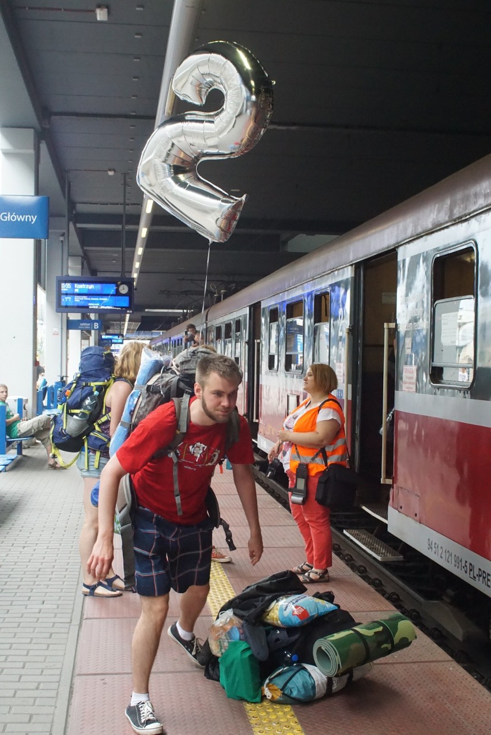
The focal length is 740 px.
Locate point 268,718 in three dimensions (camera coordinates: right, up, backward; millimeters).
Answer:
(114, -1713, -3605)

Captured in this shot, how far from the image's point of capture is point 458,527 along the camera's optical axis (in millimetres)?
4723

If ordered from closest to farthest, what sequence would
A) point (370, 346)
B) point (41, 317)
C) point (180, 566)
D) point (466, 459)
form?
point (180, 566)
point (466, 459)
point (370, 346)
point (41, 317)

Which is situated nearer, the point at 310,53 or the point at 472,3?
the point at 472,3

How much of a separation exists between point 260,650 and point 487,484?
167 centimetres

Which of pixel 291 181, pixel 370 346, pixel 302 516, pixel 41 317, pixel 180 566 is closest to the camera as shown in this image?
pixel 180 566

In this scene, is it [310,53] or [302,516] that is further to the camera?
[310,53]

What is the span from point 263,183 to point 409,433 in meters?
13.2

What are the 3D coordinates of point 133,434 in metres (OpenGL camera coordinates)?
(-0.52, -0.32, -3.46)

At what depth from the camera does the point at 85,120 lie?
13.7 meters

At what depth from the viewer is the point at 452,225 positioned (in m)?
5.05

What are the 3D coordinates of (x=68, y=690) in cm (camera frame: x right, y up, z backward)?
(-93, -170, -388)

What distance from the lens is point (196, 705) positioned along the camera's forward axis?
3730 mm

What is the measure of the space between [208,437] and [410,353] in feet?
8.24

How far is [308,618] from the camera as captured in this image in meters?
3.87

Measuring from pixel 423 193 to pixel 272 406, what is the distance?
5.57 metres

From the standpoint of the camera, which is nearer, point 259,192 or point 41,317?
point 259,192

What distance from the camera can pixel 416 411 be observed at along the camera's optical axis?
547 centimetres

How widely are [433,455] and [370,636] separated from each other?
5.68ft

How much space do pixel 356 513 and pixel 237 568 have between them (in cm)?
290

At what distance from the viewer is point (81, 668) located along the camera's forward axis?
413 centimetres

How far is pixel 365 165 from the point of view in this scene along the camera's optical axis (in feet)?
52.4

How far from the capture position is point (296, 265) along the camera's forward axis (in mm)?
9727
